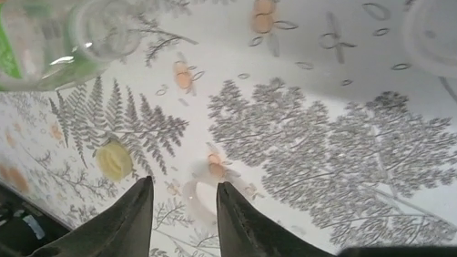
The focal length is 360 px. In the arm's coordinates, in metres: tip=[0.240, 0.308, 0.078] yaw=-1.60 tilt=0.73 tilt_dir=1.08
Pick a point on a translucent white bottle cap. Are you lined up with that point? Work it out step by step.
Translucent white bottle cap: pixel (440, 25)
Where the gripper would land if lowered straight down: (260, 126)
Gap right in the image ≈ 0.062 m
Gap up in the image ≈ 0.064 m
Image right, in the arm's axes = (cos(yaw), sin(yaw)) = (cos(-1.60), sin(-1.60)) = (-0.029, -1.000)
Image up, in the arm's axes = (-sin(yaw), cos(yaw)) = (1.000, -0.029)
Move = gap right × image right + gap up × image up = 0.062 × (-0.029, -1.000) + 0.064 × (1.000, -0.029) = (0.062, -0.064) m
New position = tip + move = (0.240, 0.308) + (0.062, -0.064) = (0.302, 0.244) m
Distance to move = √(0.062² + (-0.064)²) = 0.089 m
Lined up (within 0.02 m)? 0.089 ≥ 0.02, so no
